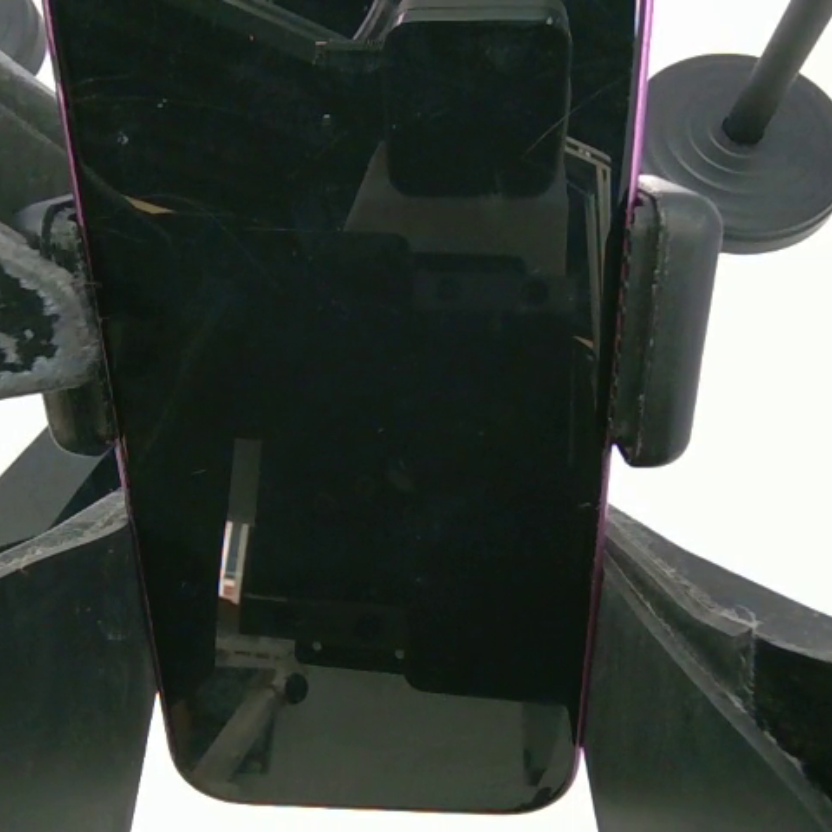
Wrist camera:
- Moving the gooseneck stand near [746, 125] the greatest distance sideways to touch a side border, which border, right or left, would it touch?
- Left
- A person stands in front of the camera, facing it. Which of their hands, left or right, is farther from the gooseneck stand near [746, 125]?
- Right
